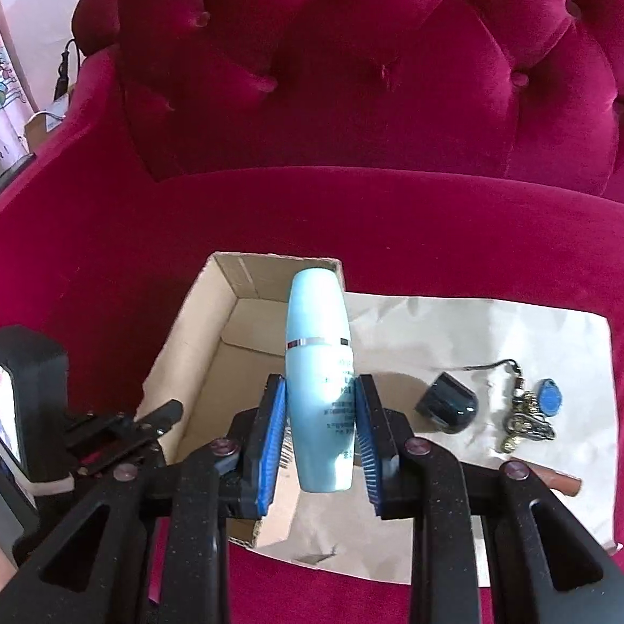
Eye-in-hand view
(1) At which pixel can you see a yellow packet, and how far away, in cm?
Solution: I can't answer that: there isn't a yellow packet in the photo.
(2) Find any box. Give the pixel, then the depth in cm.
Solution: (198, 351), 26.6cm
